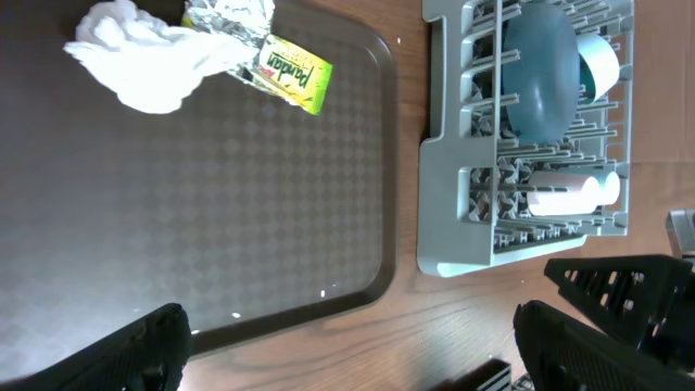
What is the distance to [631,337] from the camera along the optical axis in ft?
0.759

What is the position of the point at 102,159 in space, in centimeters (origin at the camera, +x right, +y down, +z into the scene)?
(-17.4, -2.6, 24.6)

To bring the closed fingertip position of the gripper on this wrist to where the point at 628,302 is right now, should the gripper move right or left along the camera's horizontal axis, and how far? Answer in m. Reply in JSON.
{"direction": "right", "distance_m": 0.193}

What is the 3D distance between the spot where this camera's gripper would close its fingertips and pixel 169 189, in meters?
0.229

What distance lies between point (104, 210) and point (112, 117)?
6.6cm

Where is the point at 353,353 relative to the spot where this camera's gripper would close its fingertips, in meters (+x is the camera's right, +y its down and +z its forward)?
(0.005, 0.143, 0.300)

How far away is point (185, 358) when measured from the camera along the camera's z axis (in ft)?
0.315

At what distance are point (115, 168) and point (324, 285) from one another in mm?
214

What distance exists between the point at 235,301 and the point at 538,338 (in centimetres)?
27.5

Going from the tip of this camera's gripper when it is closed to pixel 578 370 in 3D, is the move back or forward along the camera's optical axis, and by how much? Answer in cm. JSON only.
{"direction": "back", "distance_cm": 2.9}

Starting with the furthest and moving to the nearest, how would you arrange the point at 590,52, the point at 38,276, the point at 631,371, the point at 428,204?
1. the point at 590,52
2. the point at 428,204
3. the point at 38,276
4. the point at 631,371

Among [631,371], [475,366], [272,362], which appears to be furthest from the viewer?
[475,366]

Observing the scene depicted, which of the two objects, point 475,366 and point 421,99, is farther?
point 475,366

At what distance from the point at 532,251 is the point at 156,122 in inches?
17.50

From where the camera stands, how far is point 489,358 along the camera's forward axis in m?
0.576

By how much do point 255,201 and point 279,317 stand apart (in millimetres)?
112

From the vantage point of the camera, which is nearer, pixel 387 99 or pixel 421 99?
pixel 387 99

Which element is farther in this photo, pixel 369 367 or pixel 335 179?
pixel 369 367

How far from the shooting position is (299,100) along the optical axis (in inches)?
12.68

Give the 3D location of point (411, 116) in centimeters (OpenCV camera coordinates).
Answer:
(7.6, -9.9, 43.9)

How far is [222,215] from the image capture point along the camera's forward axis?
0.299m

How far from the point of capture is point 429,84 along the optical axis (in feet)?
1.501

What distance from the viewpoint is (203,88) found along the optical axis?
0.938 feet

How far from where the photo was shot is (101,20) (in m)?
0.218

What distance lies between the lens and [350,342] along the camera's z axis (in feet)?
1.288

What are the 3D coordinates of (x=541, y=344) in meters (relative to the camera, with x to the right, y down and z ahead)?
(0.044, 0.034, 0.080)

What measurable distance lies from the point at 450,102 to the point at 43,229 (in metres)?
0.394
